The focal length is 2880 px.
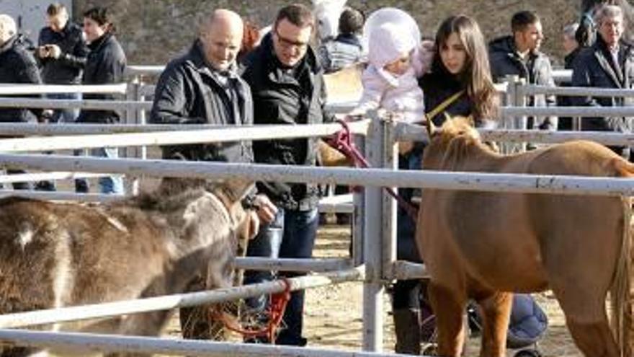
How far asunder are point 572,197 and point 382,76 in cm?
326

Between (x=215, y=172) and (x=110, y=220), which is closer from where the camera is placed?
(x=215, y=172)

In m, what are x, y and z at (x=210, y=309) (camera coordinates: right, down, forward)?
(-0.39, 0.48, 10.55)

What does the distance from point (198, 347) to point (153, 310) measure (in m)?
1.34

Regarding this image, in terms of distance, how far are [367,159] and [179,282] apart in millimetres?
1359

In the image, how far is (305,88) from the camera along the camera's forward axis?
1318 cm

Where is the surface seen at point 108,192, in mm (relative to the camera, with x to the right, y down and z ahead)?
(-1421, 93, 19633)

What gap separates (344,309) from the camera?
661 inches

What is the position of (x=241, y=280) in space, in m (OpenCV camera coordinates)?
(-0.31, 0.42, 11.95)

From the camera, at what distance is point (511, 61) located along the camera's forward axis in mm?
20268

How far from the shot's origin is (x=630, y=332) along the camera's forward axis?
1009 cm

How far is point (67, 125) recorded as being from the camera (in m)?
13.1

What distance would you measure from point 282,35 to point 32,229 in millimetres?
3570

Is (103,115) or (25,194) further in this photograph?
(103,115)

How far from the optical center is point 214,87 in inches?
486

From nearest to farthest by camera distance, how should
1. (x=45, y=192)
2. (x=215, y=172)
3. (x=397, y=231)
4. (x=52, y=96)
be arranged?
1. (x=215, y=172)
2. (x=397, y=231)
3. (x=45, y=192)
4. (x=52, y=96)

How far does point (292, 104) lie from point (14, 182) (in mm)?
3785

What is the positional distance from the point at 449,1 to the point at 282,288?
112 feet

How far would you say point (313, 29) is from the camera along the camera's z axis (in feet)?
44.2

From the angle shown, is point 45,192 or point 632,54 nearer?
point 45,192

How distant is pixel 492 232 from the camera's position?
10775 mm

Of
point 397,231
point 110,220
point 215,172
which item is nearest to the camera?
point 215,172

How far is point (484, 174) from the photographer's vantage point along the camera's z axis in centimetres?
790
